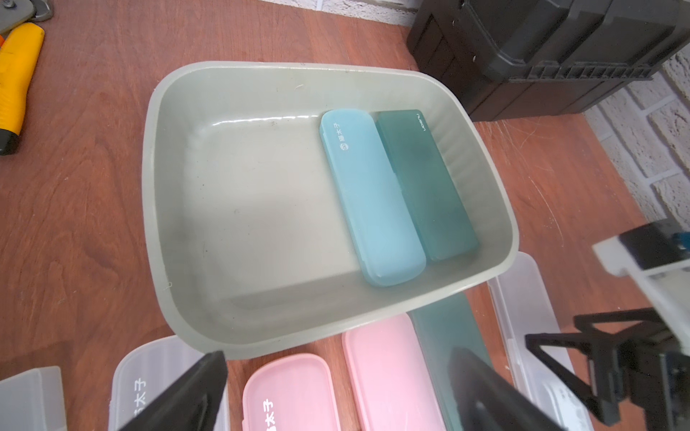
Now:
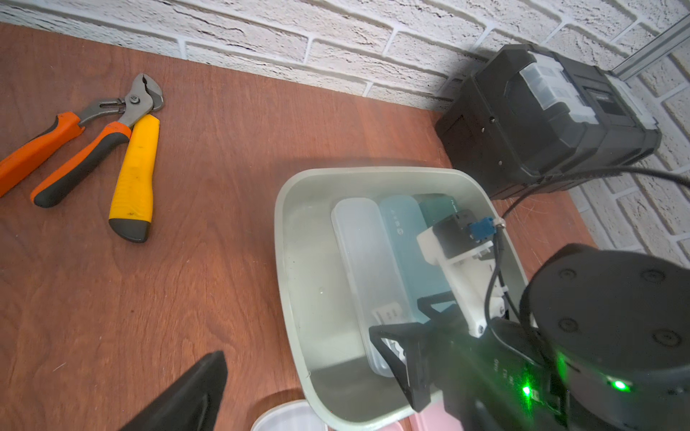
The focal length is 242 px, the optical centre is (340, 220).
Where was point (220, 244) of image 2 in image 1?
[110, 161]
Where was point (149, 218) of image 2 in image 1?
[15, 128]
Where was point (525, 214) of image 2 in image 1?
[523, 139]
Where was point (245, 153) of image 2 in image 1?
[153, 66]
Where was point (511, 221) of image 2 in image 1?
[502, 145]
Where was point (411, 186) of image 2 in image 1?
[359, 95]
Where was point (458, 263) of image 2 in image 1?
moved
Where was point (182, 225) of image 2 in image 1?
[63, 141]
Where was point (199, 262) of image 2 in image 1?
[81, 180]
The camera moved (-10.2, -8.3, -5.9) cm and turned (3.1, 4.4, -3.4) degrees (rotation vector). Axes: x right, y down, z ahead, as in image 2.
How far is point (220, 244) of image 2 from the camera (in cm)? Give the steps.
Match in image 1: (110, 161)
Lens distortion: small
Corrected for the turn = (110, 161) rotated by (-3.1, -4.4, 3.4) degrees = (79, 156)
Disparity in x = 79 - 220 = -141 px
Pixels from centre = 79 - 340 = -261 px
Depth = (focal length * move right - pixels from centre * move ahead) / disparity = (242 * (-10.2) - (-261) * (-5.9)) / (-141) = (-2468.4 - 1539.9) / (-141) = -4008.3 / (-141) = 28.4 cm
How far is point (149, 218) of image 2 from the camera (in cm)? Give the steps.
Match in image 1: (15, 128)
Lens distortion: small
Corrected for the turn = (15, 128) rotated by (-3.1, -4.4, 3.4) degrees = (-28, 112)
Disparity in x = -28 - 149 = -177 px
Pixels from centre = -28 - 340 = -368 px
Depth = (focal length * move right - pixels from centre * move ahead) / disparity = (242 * (-10.2) - (-368) * (-5.9)) / (-177) = (-2468.4 - 2171.2) / (-177) = -4639.6 / (-177) = 26.2 cm
